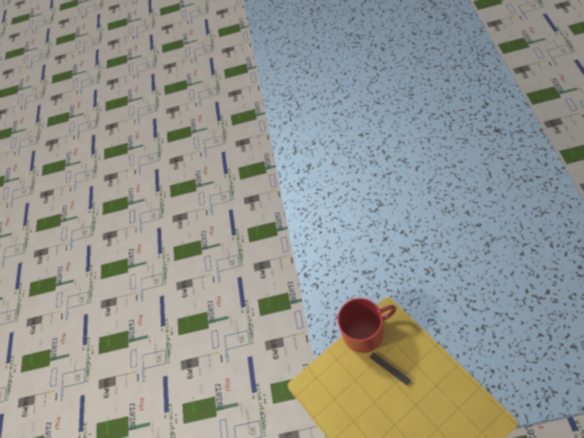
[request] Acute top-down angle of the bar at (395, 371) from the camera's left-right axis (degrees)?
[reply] 40°
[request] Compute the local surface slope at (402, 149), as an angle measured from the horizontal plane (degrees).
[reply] 0°
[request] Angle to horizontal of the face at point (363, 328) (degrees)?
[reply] 0°
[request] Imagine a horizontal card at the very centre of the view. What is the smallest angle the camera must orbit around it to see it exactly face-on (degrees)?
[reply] 32°
